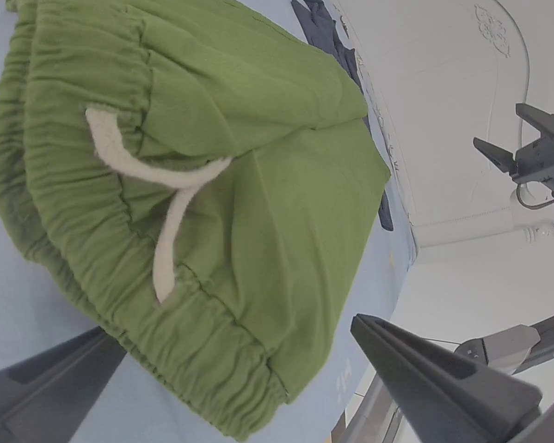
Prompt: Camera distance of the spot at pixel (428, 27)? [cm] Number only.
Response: 65.7

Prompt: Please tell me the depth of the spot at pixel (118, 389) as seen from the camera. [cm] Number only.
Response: 7.4

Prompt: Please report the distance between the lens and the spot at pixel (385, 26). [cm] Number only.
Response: 74.9

